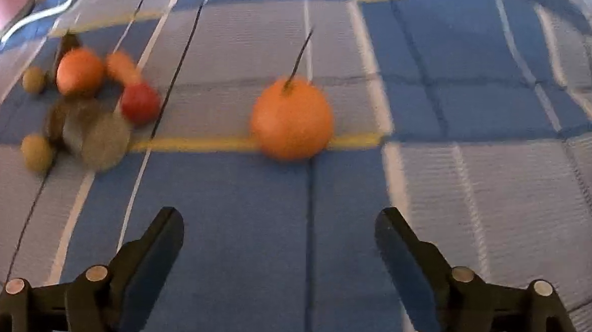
**Please work out how wide the orange at 291,118 is. In cm, please. Round it. Leave out the unit.**
4

**the stem or the orange at 291,118 nearer to camera**
orange

**Please tell me the depth of the small red fruit at 140,104 as seen from the camera. In cm, please. Round it. Leave out the unit.**
17

